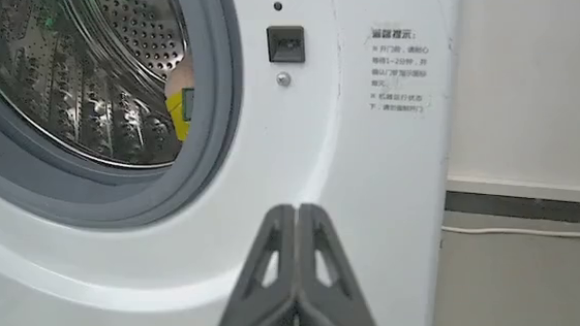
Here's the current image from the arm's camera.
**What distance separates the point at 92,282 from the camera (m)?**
It's about 0.487 m away.

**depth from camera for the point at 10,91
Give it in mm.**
The depth is 523 mm.

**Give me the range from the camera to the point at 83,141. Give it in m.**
About 0.536 m.

